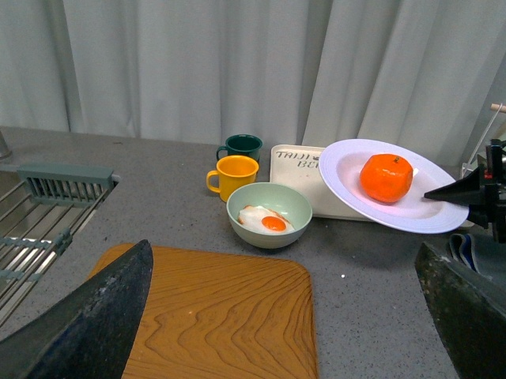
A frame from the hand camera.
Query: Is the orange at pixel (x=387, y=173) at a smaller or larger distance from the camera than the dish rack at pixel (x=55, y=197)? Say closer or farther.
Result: closer
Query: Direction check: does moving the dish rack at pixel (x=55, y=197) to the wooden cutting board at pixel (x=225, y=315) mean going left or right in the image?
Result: right
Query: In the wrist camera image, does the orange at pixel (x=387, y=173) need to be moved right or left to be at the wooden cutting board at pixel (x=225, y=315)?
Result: left
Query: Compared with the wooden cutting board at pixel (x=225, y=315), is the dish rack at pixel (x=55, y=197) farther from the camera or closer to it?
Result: farther
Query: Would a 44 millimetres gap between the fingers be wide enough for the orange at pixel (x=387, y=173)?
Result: no
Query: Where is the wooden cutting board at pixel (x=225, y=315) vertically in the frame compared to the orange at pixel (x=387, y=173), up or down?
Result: down
